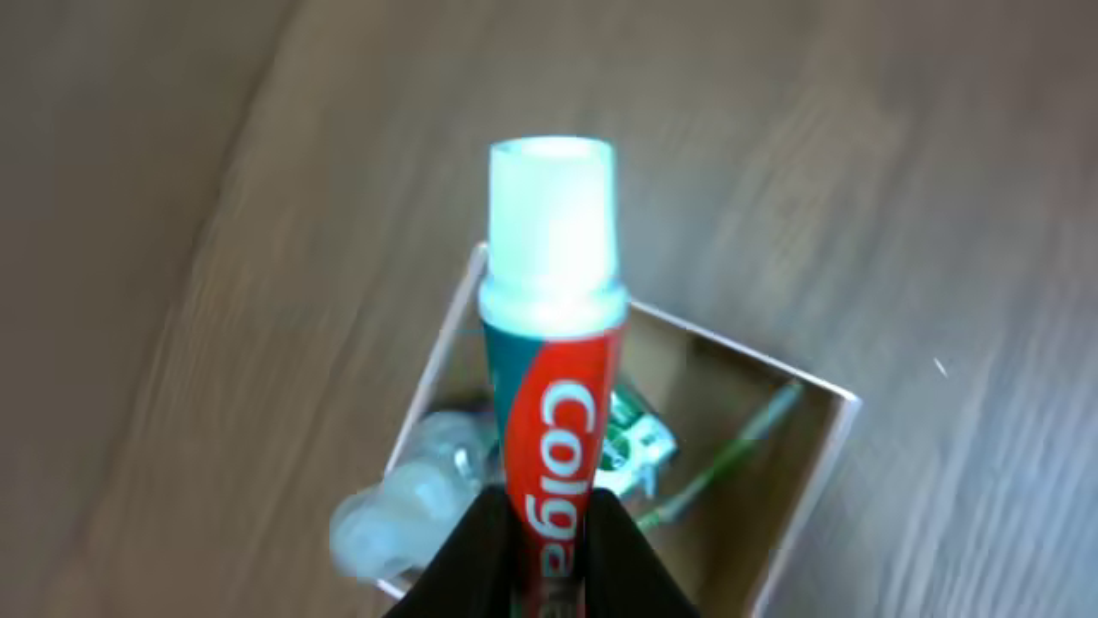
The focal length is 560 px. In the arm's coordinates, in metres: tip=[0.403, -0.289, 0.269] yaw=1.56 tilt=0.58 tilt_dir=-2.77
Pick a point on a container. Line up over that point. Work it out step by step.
Container: at (820, 450)
Going straight down, the gripper lands at: (546, 507)
Offset right in the image ≈ 0.102 m
Offset up in the image ≈ -0.030 m, after correcting for the viewing angle (in raw pixels, the point is above the landing spot)
Image right, in the arm's axes = (cos(yaw), sin(yaw)) = (cos(1.56), sin(1.56)) = (0.011, 1.000)
Image up, in the arm's axes = (-sin(yaw), cos(yaw)) = (-1.000, 0.011)
Move = offset right × image right + offset up × image up = 0.102 × (0.011, 1.000) + (-0.030) × (-1.000, 0.011) = (0.031, 0.102) m
Target = tip + move = (0.403, -0.289) + (0.031, 0.102) = (0.434, -0.187) m
Length of the move = √(0.031² + 0.102²) = 0.107 m
Lined up before moving (within 0.02 m)? 0.107 ≥ 0.02, so no
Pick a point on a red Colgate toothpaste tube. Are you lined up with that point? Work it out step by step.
Red Colgate toothpaste tube: at (553, 378)
Going straight down, the gripper lands at: (546, 507)
Offset right in the image ≈ 0.008 m
Offset up in the image ≈ 0.023 m
Image right, in the arm's axes = (cos(yaw), sin(yaw)) = (cos(1.56), sin(1.56)) = (0.011, 1.000)
Image up, in the arm's axes = (-sin(yaw), cos(yaw)) = (-1.000, 0.011)
Move = offset right × image right + offset up × image up = 0.008 × (0.011, 1.000) + 0.023 × (-1.000, 0.011) = (-0.023, 0.008) m
Target = tip + move = (0.403, -0.289) + (-0.023, 0.008) = (0.380, -0.281) m
Length of the move = √((-0.023)² + 0.008²) = 0.024 m
Lined up (within 0.02 m)? 0.024 ≥ 0.02, so no
